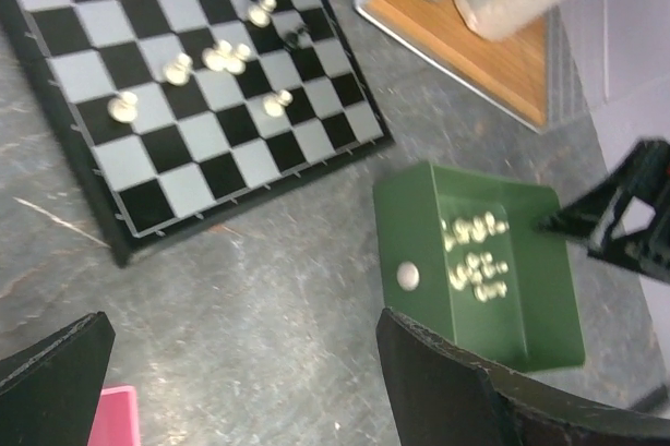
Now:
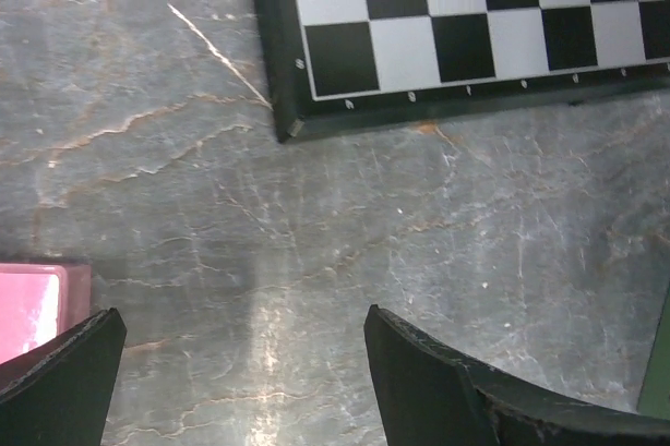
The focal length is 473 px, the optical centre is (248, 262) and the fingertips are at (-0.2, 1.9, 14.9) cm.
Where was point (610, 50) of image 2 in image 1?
[312, 151]
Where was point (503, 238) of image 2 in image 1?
[288, 283]
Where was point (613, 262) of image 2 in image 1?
[361, 275]
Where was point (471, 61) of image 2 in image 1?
[230, 182]
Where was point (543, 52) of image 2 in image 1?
[273, 164]
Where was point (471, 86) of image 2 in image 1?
[235, 198]
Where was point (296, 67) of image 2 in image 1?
[117, 219]
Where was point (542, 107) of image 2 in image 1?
[286, 193]
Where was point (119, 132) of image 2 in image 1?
[4, 296]
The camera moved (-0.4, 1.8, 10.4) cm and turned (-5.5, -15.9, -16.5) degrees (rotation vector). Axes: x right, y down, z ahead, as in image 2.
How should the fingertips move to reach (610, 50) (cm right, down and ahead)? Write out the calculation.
Match in image 1: (312, 151)
Lens distortion: small
Without the rotation = (312, 151) rotated by (5.5, 15.9, 16.5) degrees = (498, 136)
Parallax in x = 498 − 610 = -112 px
Pixels from centre = 498 − 248 = 250 px
Depth = (focal length × move right − pixels from centre × move ahead) ÷ parallax = (473 × (-0.4) − 250 × 10.4) ÷ (-112) = (-189.2 − 2600) ÷ (-112) = -2789.2 ÷ (-112) = 24.9 cm
Right of the camera ≈ 19.3 cm
Down from the camera ≈ -11.3 cm
From the fingertips = (right, down, depth) − fingertips = (19.3, -11.3, 24.9) − (-0.2, 1.9, 14.9) = (19.5, -13.2, 10.0) cm
Between the fingers? no
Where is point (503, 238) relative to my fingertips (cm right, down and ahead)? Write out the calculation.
Match in image 1: (288, 283)
Lens distortion: small
Without the rotation = (288, 283) rotated by (5.5, 15.9, 16.5) degrees = (424, 269)
Parallax in x = 424 − 503 = -79 px
Pixels from centre = 424 − 248 = 176 px
Depth = (focal length × move right − pixels from centre × move ahead) ÷ parallax = (473 × (-0.4) − 176 × 10.4) ÷ (-79) = (-189.2 − 1830.4) ÷ (-79) = -2019.6 ÷ (-79) = 25.6 cm
Right of the camera = (x − centre x) × depth ÷ focal length = (503 − 248) × 25.6 ÷ 473 = 13.8 cm
Down from the camera = (y − centre y) × depth ÷ focal length = (238 − 262) × 25.6 ÷ 473 = -1.3 cm
From the fingertips = (right, down, depth) − fingertips = (13.8, -1.3, 25.6) − (-0.2, 1.9, 14.9) = (14.0, -3.2, 10.7) cm
Between the fingers? no
